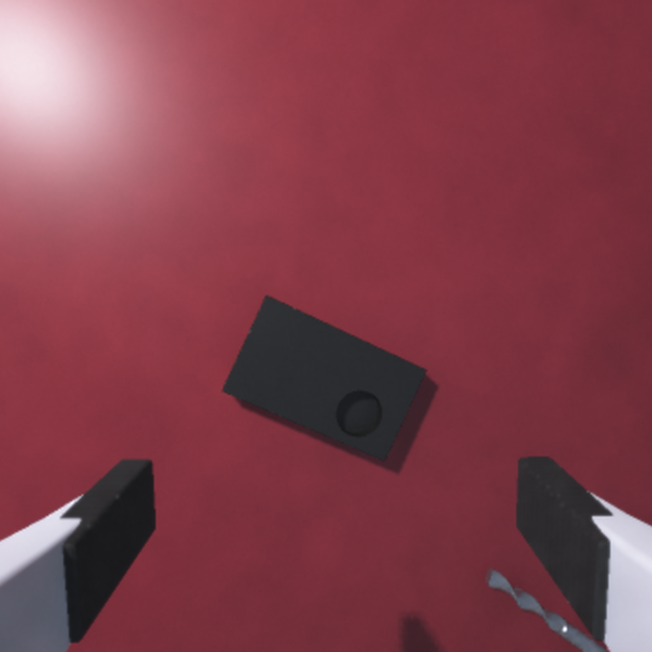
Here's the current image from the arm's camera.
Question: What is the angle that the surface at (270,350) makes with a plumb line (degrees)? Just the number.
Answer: 90

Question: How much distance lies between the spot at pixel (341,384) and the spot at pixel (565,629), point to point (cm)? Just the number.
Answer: 21.1

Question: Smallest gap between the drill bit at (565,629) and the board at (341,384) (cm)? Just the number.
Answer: 10.3

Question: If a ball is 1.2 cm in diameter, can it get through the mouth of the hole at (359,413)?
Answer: yes

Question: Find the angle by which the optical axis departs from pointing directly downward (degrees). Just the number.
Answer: 8

